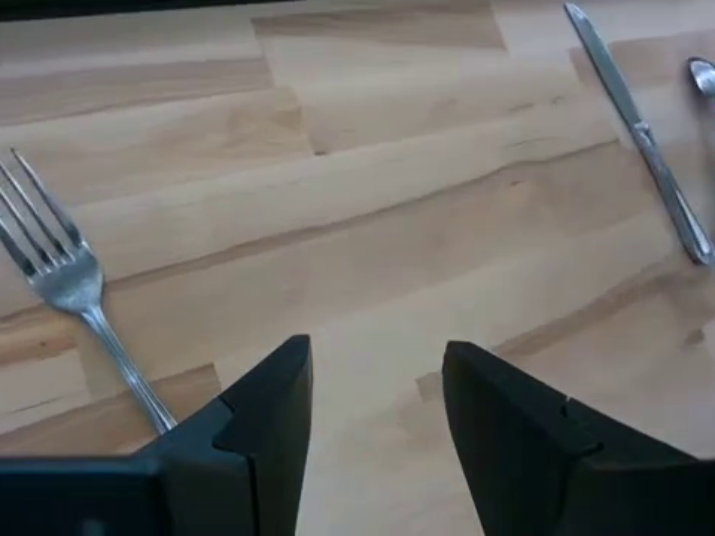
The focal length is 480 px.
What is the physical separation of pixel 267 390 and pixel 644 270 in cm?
33.8

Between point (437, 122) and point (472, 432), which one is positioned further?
point (437, 122)

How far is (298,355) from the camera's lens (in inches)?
3.70

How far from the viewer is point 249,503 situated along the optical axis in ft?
0.185

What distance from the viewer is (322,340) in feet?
0.815

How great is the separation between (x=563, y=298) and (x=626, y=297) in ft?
0.173

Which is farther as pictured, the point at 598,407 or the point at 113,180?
the point at 598,407

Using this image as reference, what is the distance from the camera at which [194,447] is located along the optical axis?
2.32 inches

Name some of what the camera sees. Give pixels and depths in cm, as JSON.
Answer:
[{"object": "fork", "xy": [70, 291], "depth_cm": 21.1}]

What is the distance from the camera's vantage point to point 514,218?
31.0 centimetres

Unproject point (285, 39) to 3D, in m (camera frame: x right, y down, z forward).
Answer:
(-0.043, -0.134, 0.283)

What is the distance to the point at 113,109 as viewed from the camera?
9.37 inches

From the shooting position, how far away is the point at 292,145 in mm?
268

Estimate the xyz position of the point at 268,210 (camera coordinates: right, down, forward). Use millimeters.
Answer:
(-47, -30, 254)

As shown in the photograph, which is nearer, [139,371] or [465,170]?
[139,371]

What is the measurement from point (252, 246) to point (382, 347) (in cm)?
8.7

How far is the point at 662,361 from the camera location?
1.068 ft

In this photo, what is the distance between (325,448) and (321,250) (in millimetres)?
101
